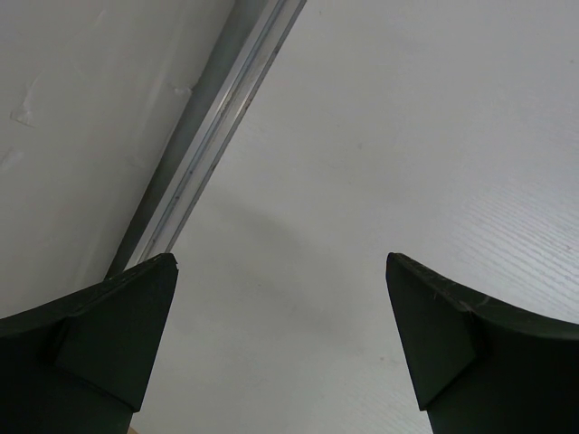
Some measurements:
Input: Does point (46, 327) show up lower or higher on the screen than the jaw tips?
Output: Lower.
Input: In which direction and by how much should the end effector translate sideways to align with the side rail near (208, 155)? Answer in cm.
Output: 7.1 centimetres left.
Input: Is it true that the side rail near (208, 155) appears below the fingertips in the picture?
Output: No.
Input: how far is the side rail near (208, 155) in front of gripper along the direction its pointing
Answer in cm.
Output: Roughly 17.4 centimetres.
